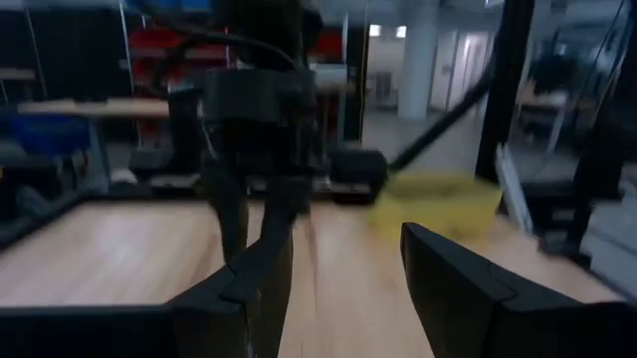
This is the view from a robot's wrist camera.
**Question:** Determine whether the point at 604,290 is located at a distance greater than 20 inches from the camera. (yes/no)
**Answer:** no

**Question:** I need to know which is nearer the camera, the point at 285,108 or the point at 18,115.
**Answer:** the point at 285,108

**Question:** What's the difference between how far the point at 373,167 is and how far the point at 525,289 is from the camera? Report lengths in inches.
**Answer:** 6.9 inches

**Question:** Tell me how far into the scene the point at 20,253 sits, measured from the camera. Report lengths in inches.
**Answer:** 15.9 inches

**Question:** Are the camera and the point at 427,81 separated by more than 460 inches? (yes/no)
**Answer:** no

**Question:** How far do you reckon the point at 604,290 is from the point at 373,167? Report lengths in inches.
**Answer:** 13.2 inches

